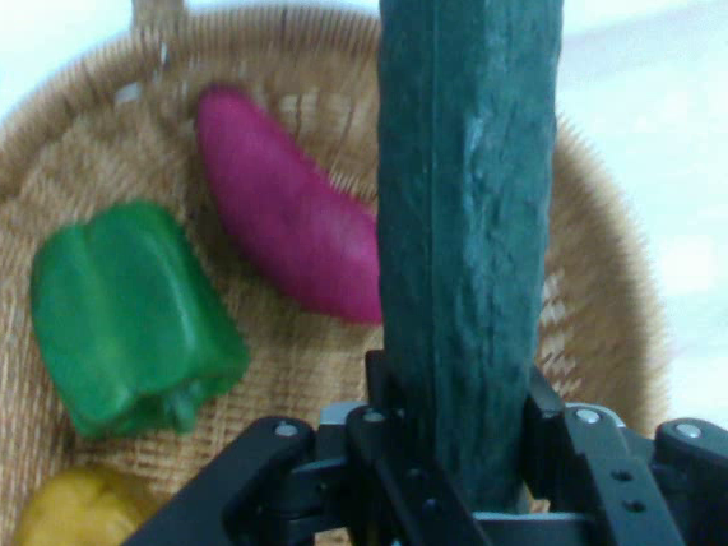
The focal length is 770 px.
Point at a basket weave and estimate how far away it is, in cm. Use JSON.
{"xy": [103, 137], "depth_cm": 30.5}
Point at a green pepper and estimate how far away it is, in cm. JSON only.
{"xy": [139, 341], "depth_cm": 26.5}
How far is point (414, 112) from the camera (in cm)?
13.0
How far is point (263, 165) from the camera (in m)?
0.291
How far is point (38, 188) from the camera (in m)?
0.299
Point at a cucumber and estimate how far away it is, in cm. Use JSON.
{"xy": [471, 15], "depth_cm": 12.2}
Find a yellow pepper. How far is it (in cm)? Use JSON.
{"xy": [86, 510], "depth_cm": 27.5}
